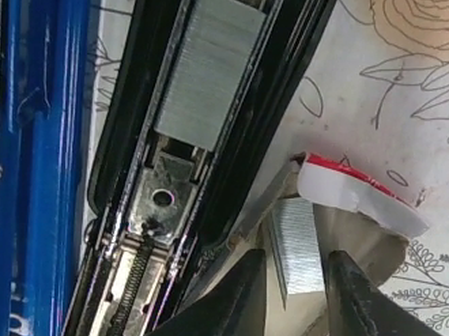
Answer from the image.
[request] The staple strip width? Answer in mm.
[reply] Approximately 12 mm.
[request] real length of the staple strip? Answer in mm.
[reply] close to 27 mm
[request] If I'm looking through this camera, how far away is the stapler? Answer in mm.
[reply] Somewhere near 116 mm.
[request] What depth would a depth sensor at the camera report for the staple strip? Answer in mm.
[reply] That's 144 mm.
